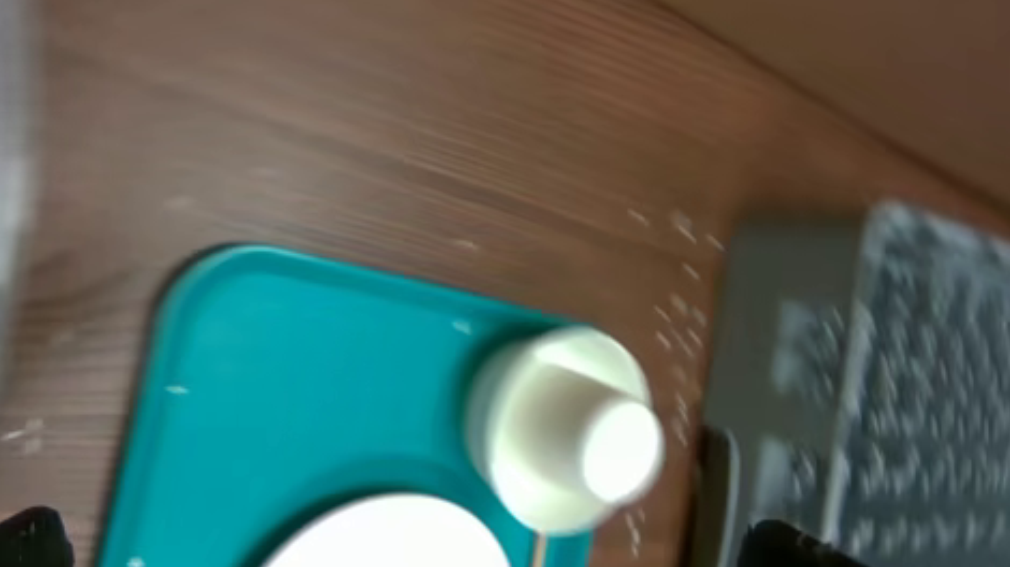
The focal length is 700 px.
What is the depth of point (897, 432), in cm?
58.1
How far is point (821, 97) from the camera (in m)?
0.558
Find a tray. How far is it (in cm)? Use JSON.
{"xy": [254, 383], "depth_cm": 36.3}
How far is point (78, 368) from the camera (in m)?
0.325
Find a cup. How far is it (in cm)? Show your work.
Pixel: (576, 437)
Edge pixels: (511, 347), (618, 508)
Apparent size = √((618 − 511)² + (508 − 347)²) = 193 px
Real size ≈ 10.5 cm
Distance from the camera = focal length × real size ÷ apparent size = 700 × 10.5 ÷ 193 = 38.1 cm
